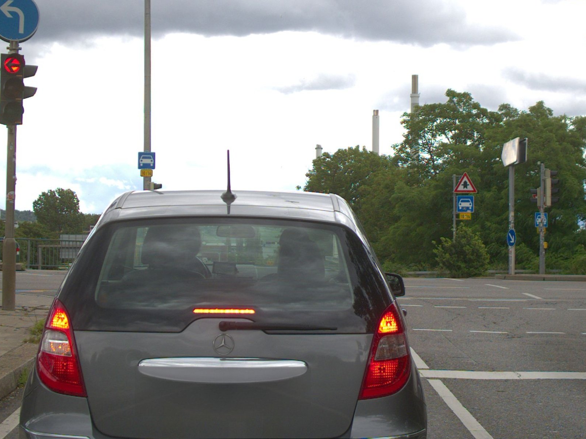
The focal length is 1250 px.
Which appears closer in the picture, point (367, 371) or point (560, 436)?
point (367, 371)

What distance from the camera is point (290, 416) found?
5.01 metres

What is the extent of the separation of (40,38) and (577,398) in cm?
839

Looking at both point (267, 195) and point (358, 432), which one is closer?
point (358, 432)

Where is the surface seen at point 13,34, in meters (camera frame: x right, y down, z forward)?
(-3.40, -2.24, 15.26)

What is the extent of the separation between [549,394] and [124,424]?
5963 millimetres

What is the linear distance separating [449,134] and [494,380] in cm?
6175

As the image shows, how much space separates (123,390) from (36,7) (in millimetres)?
11094

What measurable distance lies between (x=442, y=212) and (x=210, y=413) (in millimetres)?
56834

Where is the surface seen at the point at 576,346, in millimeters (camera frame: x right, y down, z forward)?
(3201, 1428, 14182)

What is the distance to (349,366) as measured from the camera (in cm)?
510

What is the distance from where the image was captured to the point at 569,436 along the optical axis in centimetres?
841

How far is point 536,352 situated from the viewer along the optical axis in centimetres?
1349

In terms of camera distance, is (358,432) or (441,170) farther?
(441,170)

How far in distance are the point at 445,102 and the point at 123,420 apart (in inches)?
2751

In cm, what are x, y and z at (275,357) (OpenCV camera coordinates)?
(-7, 56, 510)

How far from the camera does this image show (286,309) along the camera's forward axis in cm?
516

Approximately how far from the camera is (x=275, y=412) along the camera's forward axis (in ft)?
16.6

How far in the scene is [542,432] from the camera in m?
8.59

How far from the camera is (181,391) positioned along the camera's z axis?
5058mm

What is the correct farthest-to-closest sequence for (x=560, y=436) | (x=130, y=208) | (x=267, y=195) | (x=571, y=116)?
(x=571, y=116) → (x=560, y=436) → (x=267, y=195) → (x=130, y=208)

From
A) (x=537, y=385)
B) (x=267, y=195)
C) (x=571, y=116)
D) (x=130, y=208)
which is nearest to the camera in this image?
(x=130, y=208)

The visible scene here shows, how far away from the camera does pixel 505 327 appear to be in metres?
16.5
